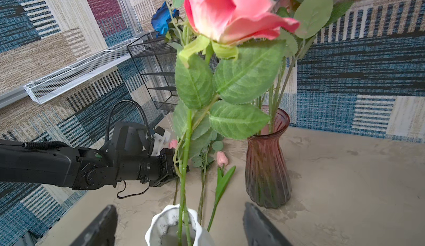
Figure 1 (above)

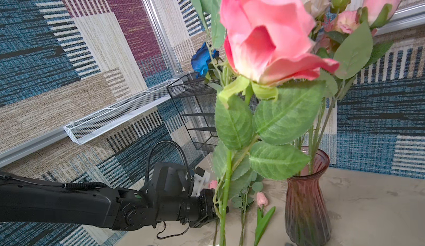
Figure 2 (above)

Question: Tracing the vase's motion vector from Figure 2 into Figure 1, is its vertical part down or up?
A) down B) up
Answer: B

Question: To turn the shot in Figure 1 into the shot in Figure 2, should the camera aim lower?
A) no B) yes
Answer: A

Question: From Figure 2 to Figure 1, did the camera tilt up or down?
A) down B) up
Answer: A

